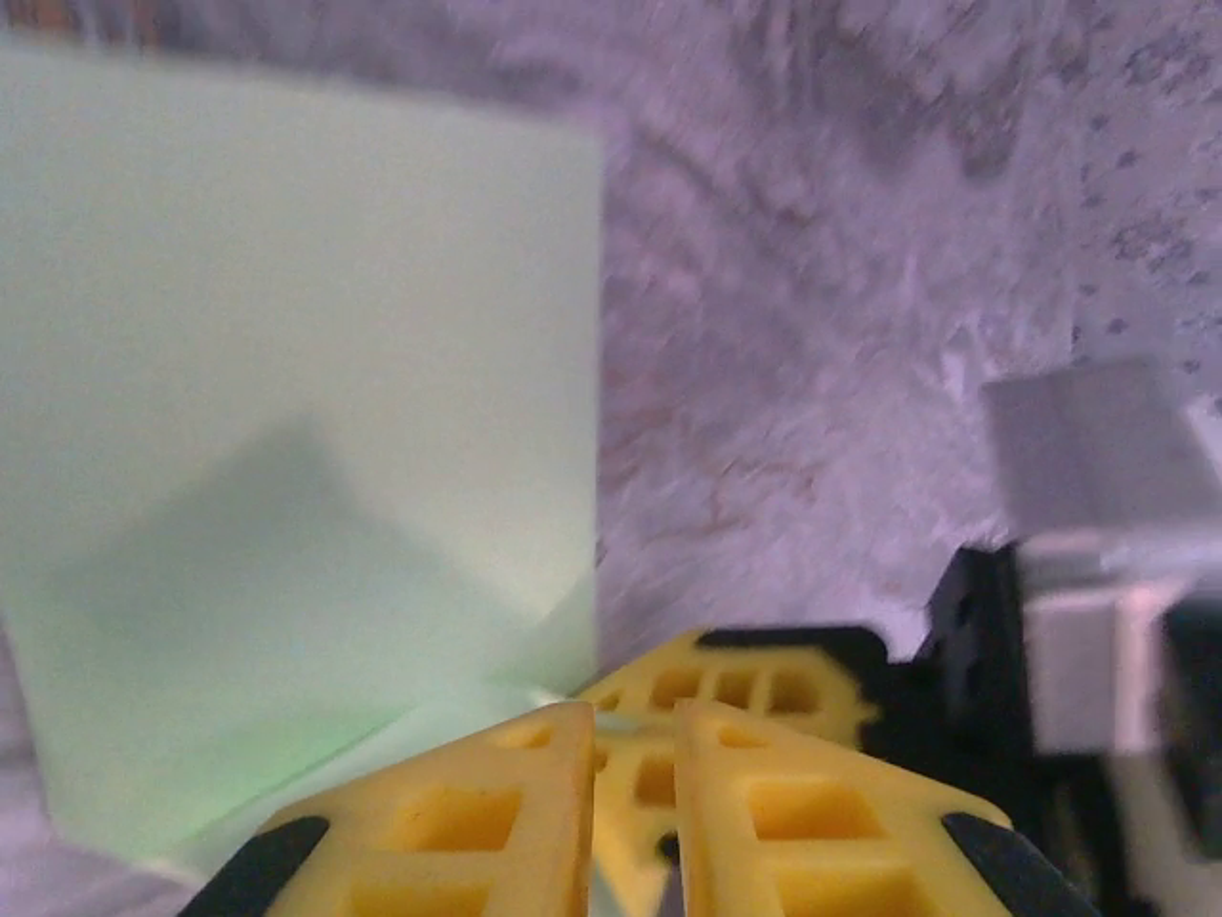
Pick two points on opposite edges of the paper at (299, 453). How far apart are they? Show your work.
Physical span ≈ 10.6 cm
Opposite edges: (299, 83), (299, 772)
Apparent span = 772 - 83 = 689 px
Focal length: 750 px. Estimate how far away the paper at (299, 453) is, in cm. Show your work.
Distance = focal length * physical span / apparent span = 750 * 10.6 / 689 = 11.5 cm
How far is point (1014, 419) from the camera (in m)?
0.102
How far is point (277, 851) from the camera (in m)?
0.059
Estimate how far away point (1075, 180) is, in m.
0.457
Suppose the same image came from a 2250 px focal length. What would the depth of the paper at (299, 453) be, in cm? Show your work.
Distance = focal length * physical span / apparent span = 2250 * 10.6 / 689 = 34.6 cm
